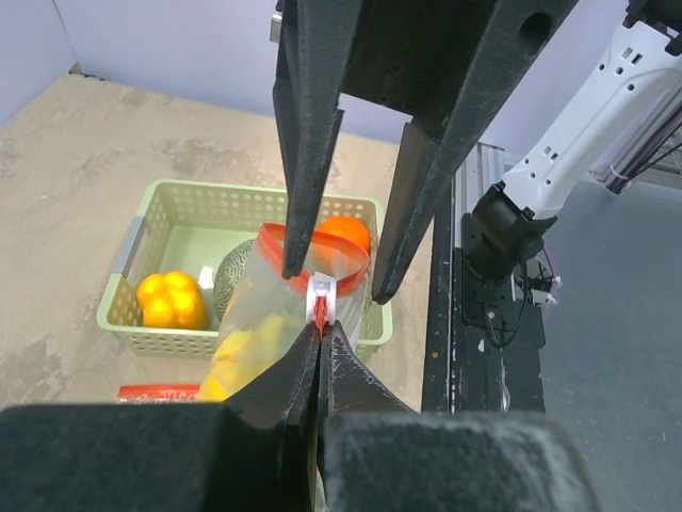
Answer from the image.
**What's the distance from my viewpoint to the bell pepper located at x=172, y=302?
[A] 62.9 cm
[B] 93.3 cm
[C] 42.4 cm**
[C]

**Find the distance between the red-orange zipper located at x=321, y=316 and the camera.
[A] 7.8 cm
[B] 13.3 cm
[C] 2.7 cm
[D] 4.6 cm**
[B]

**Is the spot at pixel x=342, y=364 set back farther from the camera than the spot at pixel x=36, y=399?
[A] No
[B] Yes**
[A]

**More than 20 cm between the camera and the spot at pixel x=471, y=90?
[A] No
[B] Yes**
[A]

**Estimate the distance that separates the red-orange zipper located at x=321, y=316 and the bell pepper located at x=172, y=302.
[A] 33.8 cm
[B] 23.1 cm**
[A]

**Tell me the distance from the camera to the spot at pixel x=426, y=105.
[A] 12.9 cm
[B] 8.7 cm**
[A]

